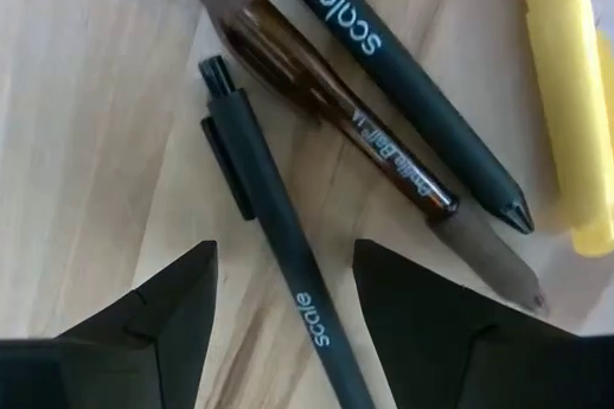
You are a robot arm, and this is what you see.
how far should the hand go to the side and up or down to be in front of the brown pen seen at (x=349, y=107) Right by 1.1 centimeters, up by 4.3 centimeters.
in gripper frame, up/down to the yellow pencil seen at (x=574, y=115)? Up by 4.2 centimeters.
From the wrist camera view, is the yellow pencil seen at (x=574, y=115) on the gripper's left side? (Y/N) N.
Tell me the distance from the viewpoint to the yellow pencil seen at (x=574, y=115). Roughly 8.8 centimeters.
